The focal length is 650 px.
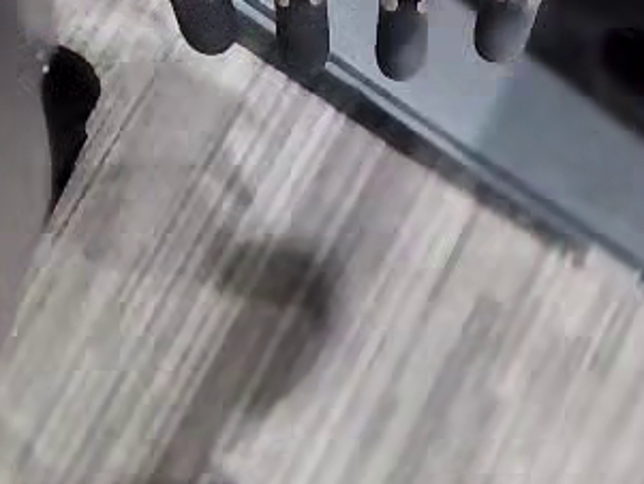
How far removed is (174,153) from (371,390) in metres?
0.308

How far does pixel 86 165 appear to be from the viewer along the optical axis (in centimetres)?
59.0

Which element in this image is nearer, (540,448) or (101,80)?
(101,80)

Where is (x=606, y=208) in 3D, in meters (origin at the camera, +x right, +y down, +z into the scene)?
(0.256, -0.030, 0.565)

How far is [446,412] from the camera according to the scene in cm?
70.3

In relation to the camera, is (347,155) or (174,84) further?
(347,155)

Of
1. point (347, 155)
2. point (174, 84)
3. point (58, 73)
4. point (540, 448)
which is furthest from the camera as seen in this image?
point (540, 448)

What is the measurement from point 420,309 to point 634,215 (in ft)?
0.764

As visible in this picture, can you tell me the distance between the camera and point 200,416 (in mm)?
635

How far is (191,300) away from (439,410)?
0.289 meters

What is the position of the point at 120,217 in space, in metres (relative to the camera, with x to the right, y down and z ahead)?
(-0.177, -0.023, 0.600)

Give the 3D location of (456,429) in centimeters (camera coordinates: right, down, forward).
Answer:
(14.8, 20.3, 70.8)

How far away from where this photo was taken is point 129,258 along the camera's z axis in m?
0.606

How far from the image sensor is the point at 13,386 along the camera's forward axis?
59.2cm

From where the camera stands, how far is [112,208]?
1.962 ft

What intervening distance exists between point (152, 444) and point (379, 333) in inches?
9.41

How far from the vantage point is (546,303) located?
2.379ft

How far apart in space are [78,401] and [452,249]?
0.387 m

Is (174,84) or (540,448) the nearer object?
(174,84)

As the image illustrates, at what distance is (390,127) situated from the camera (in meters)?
0.580

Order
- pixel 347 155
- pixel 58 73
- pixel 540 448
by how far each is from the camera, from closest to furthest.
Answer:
pixel 58 73 → pixel 347 155 → pixel 540 448

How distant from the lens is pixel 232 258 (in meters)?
0.629

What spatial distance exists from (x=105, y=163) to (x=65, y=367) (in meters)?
0.182
